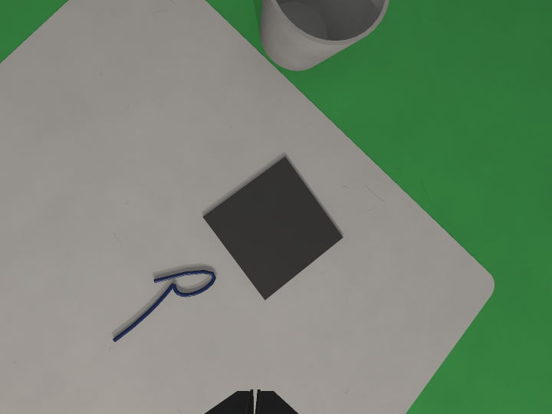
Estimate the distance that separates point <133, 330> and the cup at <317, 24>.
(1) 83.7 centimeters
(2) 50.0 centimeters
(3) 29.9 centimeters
(3) 29.9 centimeters
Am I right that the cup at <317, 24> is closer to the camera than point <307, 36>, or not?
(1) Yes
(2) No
(2) No
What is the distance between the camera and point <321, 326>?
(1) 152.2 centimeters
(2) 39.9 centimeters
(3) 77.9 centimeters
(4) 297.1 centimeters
(2) 39.9 centimeters
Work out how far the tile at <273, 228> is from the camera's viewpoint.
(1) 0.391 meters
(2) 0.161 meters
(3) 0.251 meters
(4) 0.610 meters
(1) 0.391 meters
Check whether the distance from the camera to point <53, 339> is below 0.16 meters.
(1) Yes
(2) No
(2) No
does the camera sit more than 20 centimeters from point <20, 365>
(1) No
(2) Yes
(2) Yes
